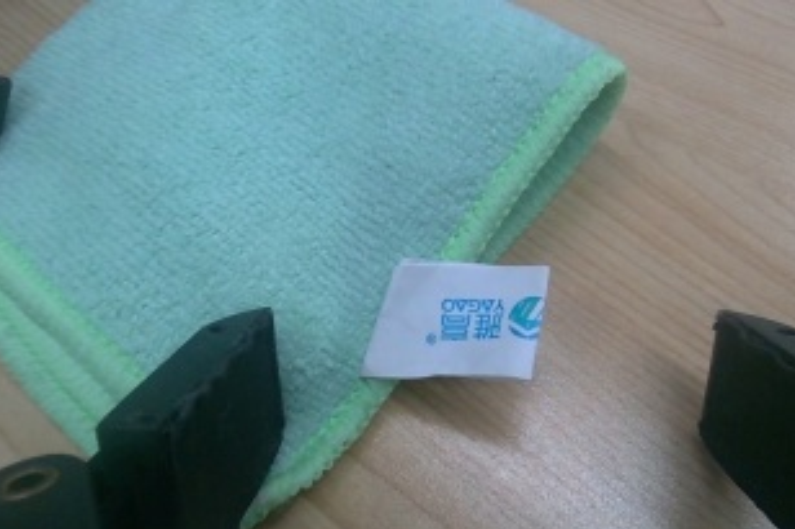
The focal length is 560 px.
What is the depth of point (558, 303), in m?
0.117
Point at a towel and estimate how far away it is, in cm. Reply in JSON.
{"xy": [256, 148], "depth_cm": 10.6}
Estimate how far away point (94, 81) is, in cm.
13.1
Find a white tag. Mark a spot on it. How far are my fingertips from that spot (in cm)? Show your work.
Where the fingertips would meet: at (487, 341), depth ≈ 11.2 cm
White tag: at (460, 316), depth ≈ 8.9 cm
Ahead = object depth - fingertip depth = 8.9 - 11.2 = -2.3 cm
Right of the fingertips ≈ -0.6 cm
Down from the fingertips ≈ -0.5 cm
Distance = √(ahead² + right² + down²) = √((-2.3)² + (-0.6)² + (-0.5)²) = 2.4 cm
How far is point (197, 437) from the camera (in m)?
0.065
